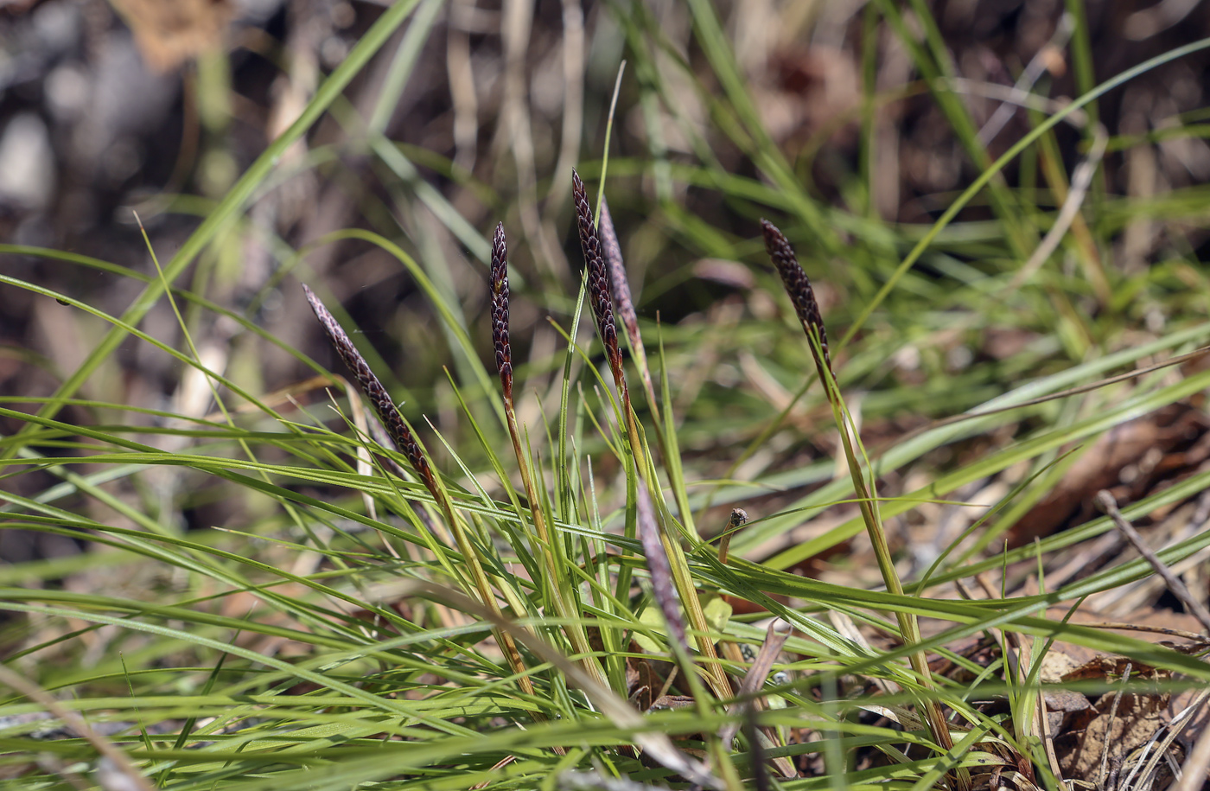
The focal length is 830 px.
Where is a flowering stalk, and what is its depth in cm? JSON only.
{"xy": [862, 490], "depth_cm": 7.9}
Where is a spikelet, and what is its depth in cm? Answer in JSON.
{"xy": [595, 276], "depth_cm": 7.2}
